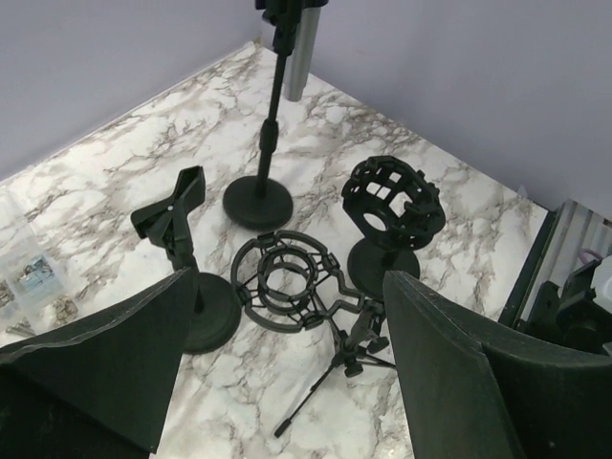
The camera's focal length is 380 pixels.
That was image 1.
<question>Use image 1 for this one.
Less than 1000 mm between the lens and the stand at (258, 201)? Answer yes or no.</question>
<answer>Yes.</answer>
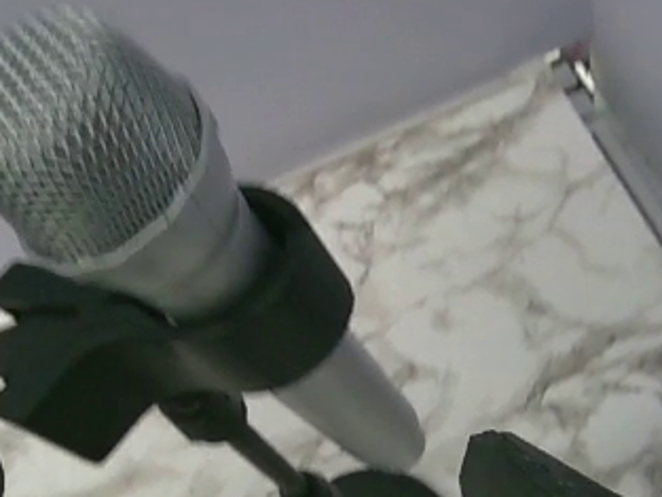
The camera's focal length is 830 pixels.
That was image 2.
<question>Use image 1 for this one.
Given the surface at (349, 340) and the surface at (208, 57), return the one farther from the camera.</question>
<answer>The surface at (208, 57).</answer>
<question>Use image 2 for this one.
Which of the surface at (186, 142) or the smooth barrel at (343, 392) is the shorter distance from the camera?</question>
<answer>The surface at (186, 142).</answer>
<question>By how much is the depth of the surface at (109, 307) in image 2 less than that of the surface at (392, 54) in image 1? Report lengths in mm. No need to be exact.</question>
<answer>506 mm.</answer>
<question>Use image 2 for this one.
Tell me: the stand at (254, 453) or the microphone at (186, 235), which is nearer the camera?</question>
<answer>The microphone.</answer>
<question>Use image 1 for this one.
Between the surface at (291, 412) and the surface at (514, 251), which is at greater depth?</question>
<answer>The surface at (514, 251).</answer>
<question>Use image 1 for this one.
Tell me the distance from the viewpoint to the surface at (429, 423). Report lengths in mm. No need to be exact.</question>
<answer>About 100 mm.</answer>
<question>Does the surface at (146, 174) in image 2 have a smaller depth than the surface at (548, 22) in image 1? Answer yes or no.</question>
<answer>Yes.</answer>
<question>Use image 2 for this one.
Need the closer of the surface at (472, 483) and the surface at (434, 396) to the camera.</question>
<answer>The surface at (472, 483).</answer>
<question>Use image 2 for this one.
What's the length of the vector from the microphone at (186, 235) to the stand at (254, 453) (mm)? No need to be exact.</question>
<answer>About 156 mm.</answer>
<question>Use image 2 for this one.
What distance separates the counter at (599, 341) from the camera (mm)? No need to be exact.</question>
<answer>About 519 mm.</answer>
